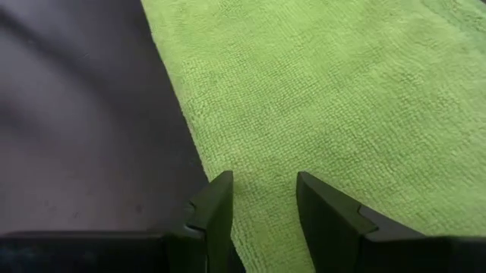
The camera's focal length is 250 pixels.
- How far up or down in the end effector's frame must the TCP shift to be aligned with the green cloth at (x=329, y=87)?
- 0.036 m up
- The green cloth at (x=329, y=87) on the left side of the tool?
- No
